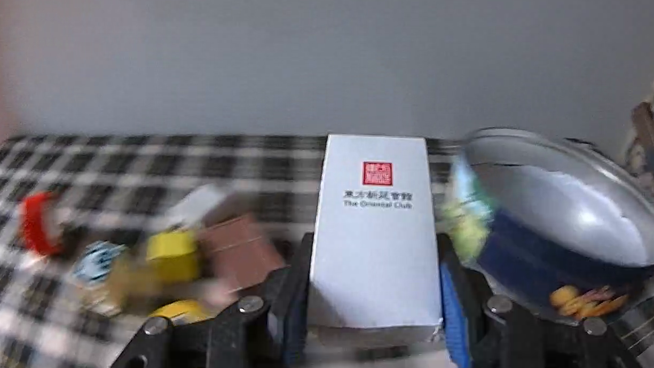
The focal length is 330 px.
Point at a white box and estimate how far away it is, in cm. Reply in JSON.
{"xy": [374, 261], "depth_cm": 9.7}
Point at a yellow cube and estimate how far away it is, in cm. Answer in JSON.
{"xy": [172, 254], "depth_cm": 19.1}
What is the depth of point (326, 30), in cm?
38.1
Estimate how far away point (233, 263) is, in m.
0.211
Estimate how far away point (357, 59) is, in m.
0.409
